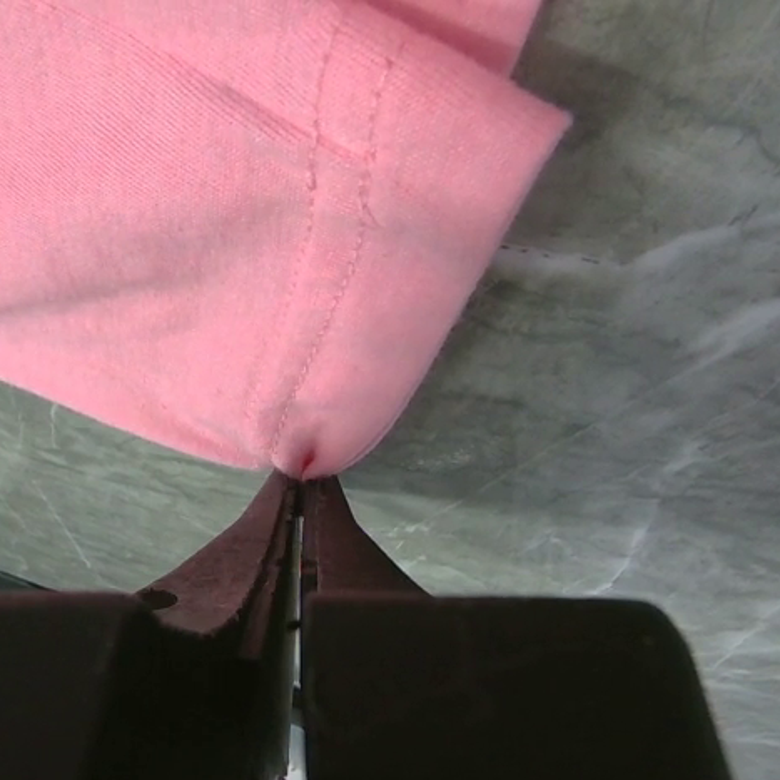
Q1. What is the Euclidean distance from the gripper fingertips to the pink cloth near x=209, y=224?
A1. 7.7cm

